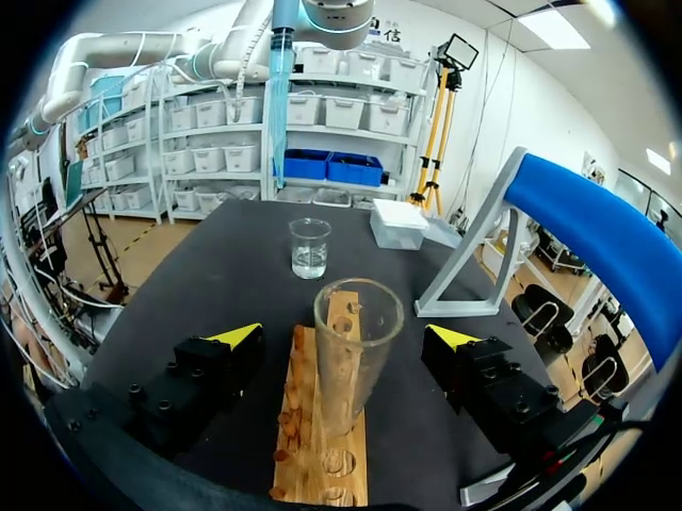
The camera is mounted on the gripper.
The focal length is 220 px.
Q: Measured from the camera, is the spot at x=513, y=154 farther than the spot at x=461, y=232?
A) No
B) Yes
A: A
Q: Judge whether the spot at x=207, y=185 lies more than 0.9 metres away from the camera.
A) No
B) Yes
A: B
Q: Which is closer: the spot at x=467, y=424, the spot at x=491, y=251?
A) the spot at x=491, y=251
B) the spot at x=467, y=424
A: B
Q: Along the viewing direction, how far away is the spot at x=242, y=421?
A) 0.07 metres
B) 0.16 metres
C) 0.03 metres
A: B
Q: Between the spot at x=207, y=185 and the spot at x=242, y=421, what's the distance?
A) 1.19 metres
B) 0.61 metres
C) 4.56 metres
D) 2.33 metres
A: D
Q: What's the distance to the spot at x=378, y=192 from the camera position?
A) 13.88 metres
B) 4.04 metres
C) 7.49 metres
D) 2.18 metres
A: D
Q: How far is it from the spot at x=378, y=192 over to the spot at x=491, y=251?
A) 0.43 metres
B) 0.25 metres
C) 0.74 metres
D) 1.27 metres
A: D
